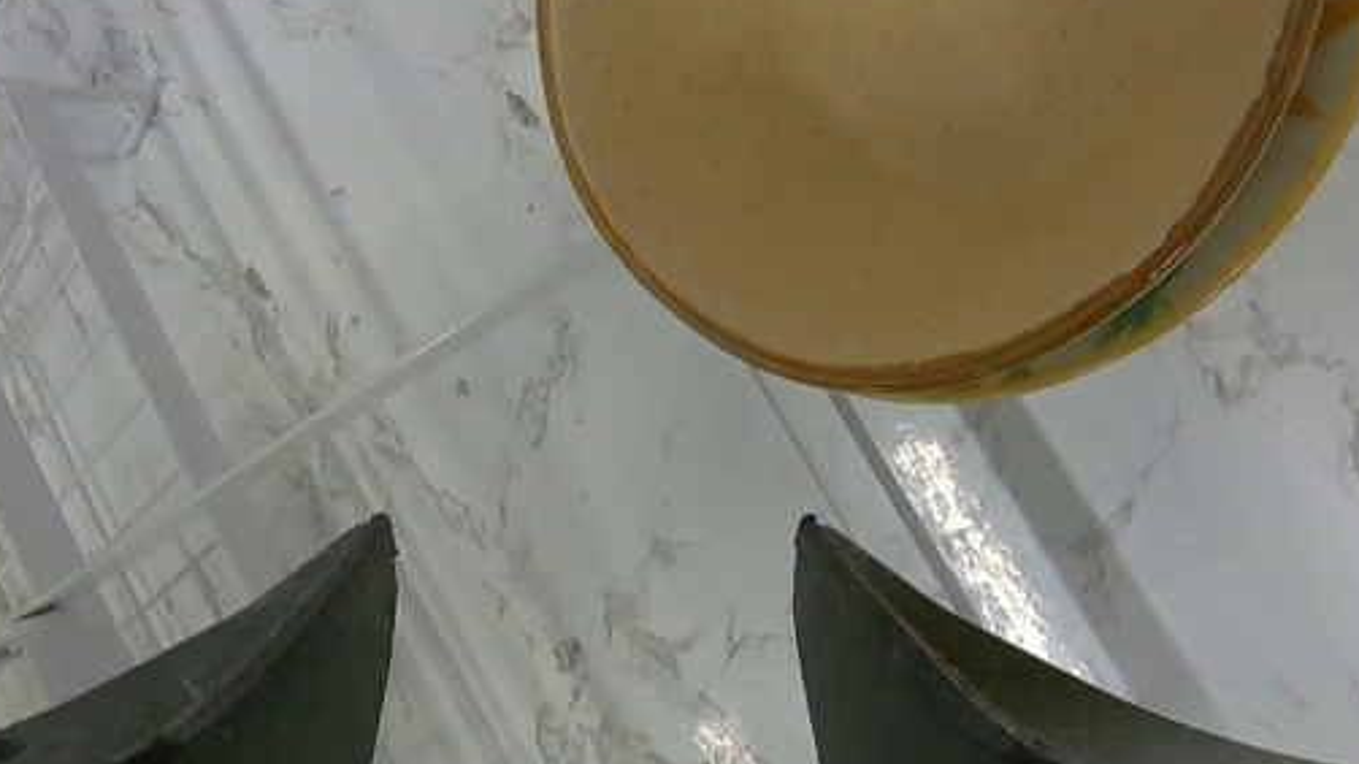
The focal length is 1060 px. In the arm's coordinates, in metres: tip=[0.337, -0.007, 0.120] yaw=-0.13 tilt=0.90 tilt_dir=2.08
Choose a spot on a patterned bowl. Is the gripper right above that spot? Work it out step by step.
Patterned bowl: pixel (1319, 120)
Where the gripper would land: (886, 421)
Offset right in the image ≈ 0.078 m
Offset up in the image ≈ 0.058 m
Image right, in the arm's axes = (cos(yaw), sin(yaw)) = (cos(-0.13), sin(-0.13)) = (0.992, -0.130)
Image up, in the arm's axes = (-sin(yaw), cos(yaw)) = (0.130, 0.992)
Move = offset right × image right + offset up × image up = 0.078 × (0.992, -0.130) + 0.058 × (0.130, 0.992) = (0.085, 0.047) m
Goal = tip + move = (0.337, -0.007) + (0.085, 0.047) = (0.422, 0.040) m
Distance to move = √(0.085² + 0.047²) = 0.097 m
Lined up (within 0.02 m)? 0.097 ≥ 0.02, so no
